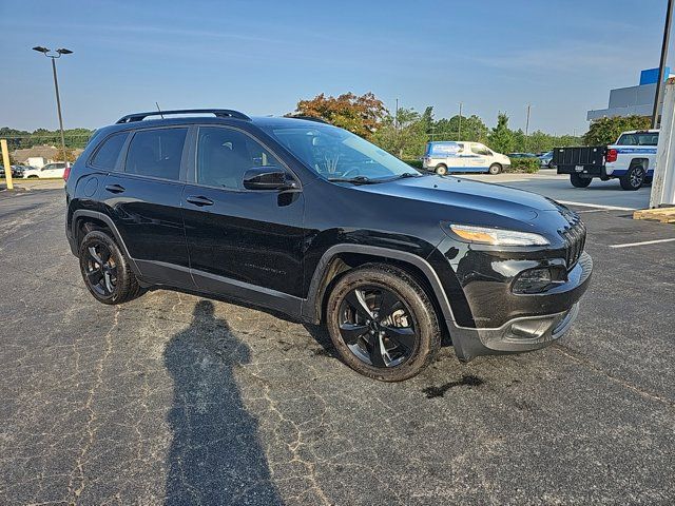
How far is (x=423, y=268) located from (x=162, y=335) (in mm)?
2302

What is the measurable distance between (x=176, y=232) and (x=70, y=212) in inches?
67.0

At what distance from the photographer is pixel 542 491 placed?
2.09 m

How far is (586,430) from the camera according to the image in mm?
2531

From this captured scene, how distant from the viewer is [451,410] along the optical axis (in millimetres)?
2742

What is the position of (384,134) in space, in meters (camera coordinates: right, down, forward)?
(3.93, -9.93, 39.16)

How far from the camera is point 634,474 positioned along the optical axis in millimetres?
2178

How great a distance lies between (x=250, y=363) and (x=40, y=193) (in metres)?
20.8

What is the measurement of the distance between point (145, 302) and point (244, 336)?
1502 mm

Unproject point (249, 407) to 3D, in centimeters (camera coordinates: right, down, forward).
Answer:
(-53, 92, 280)

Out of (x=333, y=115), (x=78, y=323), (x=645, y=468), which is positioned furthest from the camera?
(x=333, y=115)

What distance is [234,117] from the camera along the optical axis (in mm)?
3758

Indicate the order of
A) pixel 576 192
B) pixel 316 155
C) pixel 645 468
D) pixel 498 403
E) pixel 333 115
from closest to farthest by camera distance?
1. pixel 645 468
2. pixel 498 403
3. pixel 316 155
4. pixel 576 192
5. pixel 333 115

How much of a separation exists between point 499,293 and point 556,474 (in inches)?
37.4

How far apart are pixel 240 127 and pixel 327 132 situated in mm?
827

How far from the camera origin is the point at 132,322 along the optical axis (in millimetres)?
4188

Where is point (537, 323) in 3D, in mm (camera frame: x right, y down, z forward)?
(1189, 417, 2781)

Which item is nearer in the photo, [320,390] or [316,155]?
[320,390]

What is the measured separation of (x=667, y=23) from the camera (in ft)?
54.0

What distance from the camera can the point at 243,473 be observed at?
2234 mm

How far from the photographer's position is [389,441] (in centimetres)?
247

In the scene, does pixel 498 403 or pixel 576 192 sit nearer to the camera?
pixel 498 403
